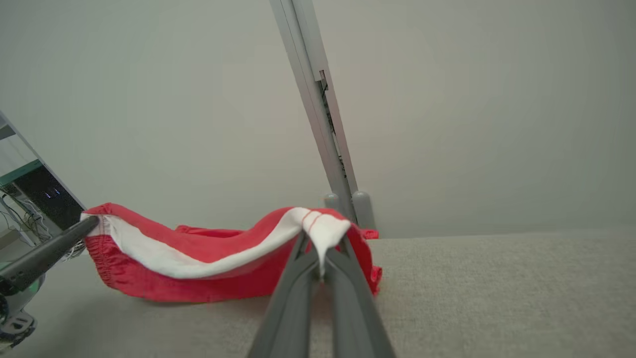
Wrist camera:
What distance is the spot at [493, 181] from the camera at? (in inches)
18.3 inches

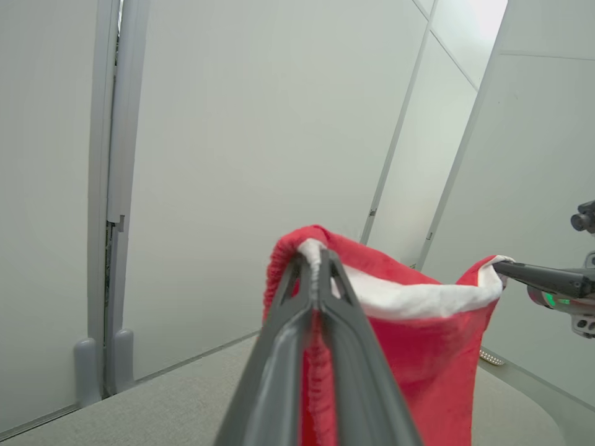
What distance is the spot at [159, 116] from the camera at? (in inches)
24.0 inches

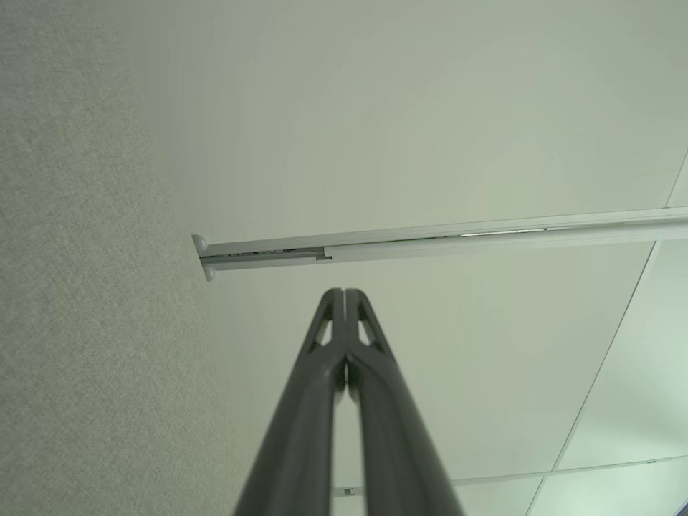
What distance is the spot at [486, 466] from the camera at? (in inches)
47.8 inches

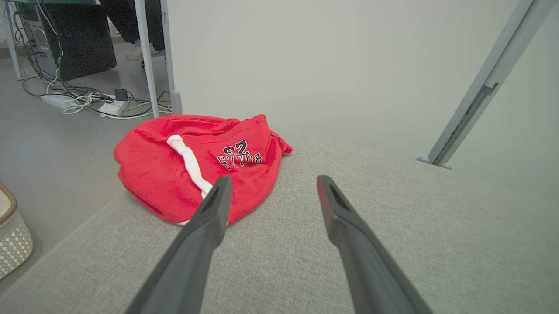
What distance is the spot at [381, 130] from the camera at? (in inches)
28.5 inches

